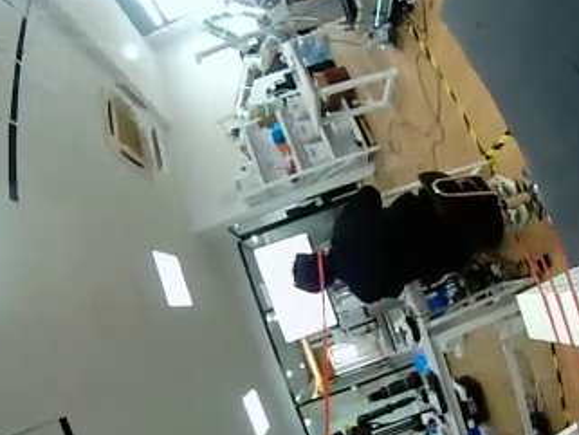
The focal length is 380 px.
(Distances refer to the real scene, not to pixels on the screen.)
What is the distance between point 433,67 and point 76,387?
2.912m

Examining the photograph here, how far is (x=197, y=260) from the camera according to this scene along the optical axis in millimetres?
4732

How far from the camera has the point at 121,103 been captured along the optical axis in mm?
3949

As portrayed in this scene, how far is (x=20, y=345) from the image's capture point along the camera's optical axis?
4.915ft

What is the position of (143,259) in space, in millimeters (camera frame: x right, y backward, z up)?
(-1353, -3325, -338)

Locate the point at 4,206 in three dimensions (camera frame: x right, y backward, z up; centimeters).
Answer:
(-163.8, -174.3, 15.4)

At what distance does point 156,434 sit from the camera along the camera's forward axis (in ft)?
7.459

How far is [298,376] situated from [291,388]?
0.257m

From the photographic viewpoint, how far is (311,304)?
2.258 metres

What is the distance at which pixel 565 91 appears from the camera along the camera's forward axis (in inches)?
13.53

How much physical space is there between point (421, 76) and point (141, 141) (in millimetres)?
3157

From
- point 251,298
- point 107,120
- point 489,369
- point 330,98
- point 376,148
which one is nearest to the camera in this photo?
point 489,369

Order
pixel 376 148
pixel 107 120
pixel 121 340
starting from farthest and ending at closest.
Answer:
1. pixel 376 148
2. pixel 107 120
3. pixel 121 340

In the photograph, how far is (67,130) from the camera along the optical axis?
8.813 feet

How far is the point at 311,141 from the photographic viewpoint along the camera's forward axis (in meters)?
4.743

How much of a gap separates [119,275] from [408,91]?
270.7 cm

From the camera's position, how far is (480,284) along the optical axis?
250.7cm

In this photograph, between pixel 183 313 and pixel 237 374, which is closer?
pixel 183 313

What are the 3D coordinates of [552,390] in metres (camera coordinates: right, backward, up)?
(1.643, -1.766, -1.014)

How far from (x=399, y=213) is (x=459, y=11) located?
1073 mm

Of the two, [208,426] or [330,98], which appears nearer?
[208,426]

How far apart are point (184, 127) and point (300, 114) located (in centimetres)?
171.1

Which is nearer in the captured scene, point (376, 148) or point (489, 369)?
point (489, 369)
